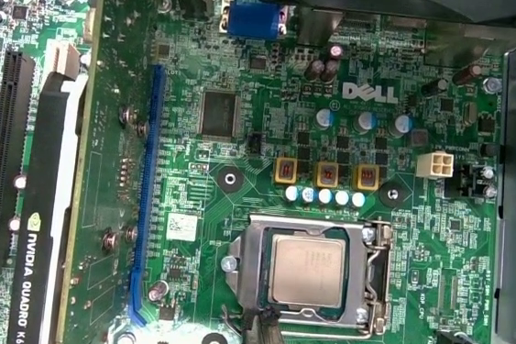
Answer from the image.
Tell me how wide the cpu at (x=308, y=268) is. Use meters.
0.031 m
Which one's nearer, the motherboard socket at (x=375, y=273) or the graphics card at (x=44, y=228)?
Closer: the graphics card
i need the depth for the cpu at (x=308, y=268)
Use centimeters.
Its depth is about 15.9 cm.
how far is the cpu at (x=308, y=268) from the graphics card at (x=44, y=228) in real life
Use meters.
About 0.108 m.
